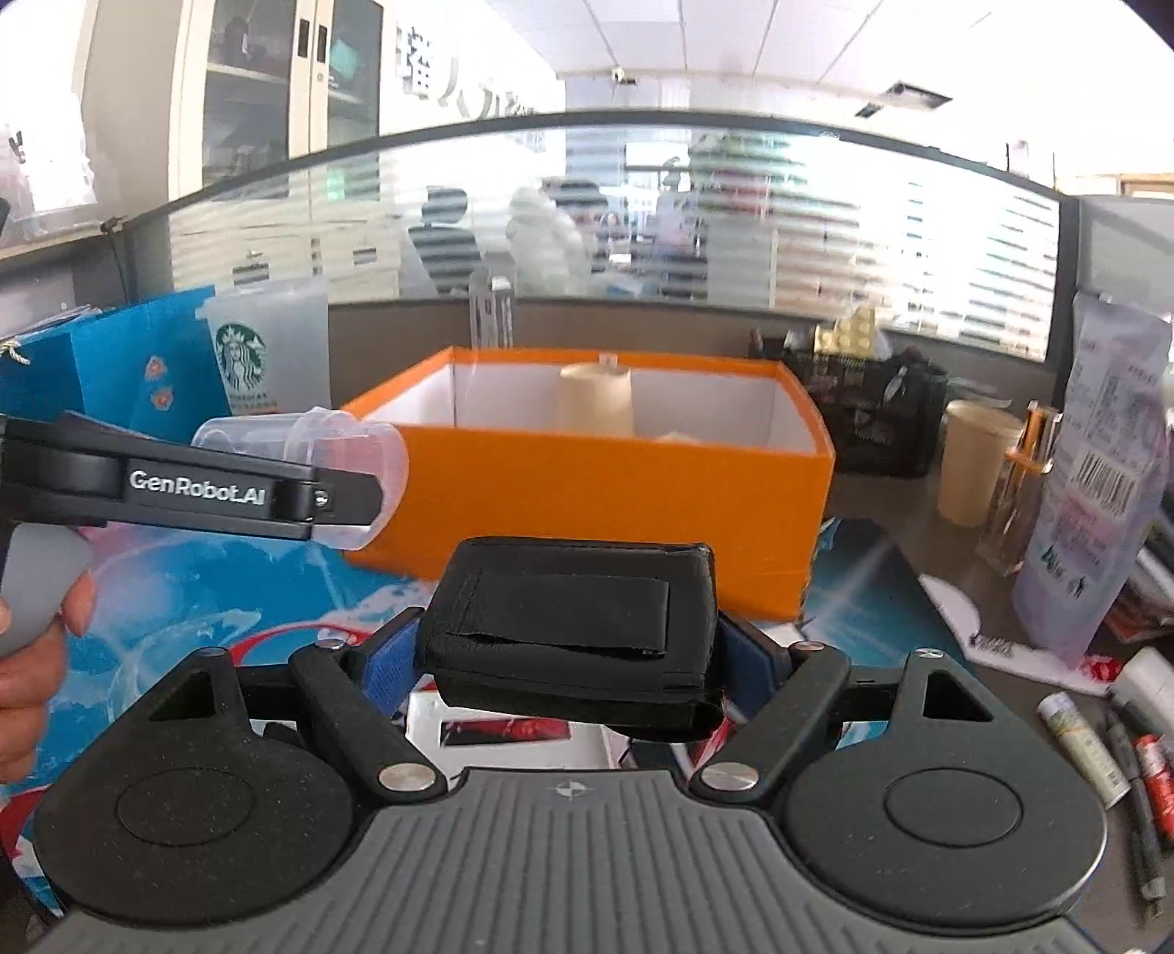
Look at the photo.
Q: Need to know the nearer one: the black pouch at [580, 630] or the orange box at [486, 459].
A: black pouch
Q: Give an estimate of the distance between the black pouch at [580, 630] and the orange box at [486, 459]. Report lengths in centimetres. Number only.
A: 16.9
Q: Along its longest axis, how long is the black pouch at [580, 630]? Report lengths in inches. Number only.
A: 2.7
